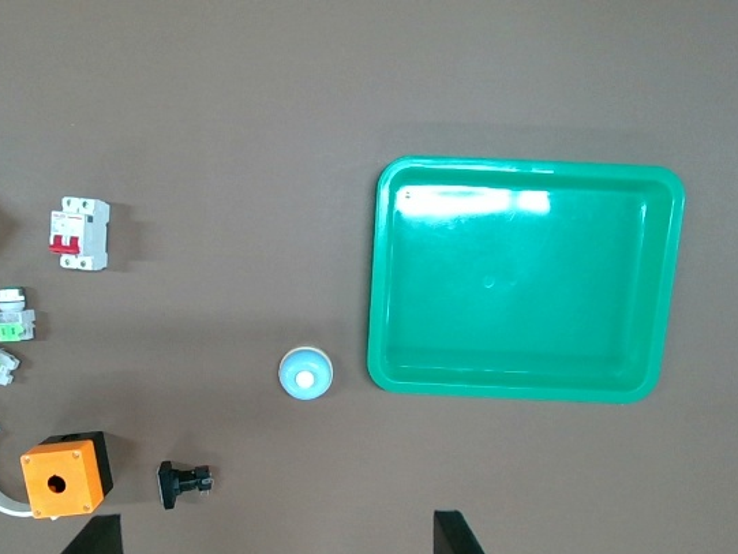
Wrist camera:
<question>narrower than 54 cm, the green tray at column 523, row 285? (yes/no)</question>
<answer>yes</answer>
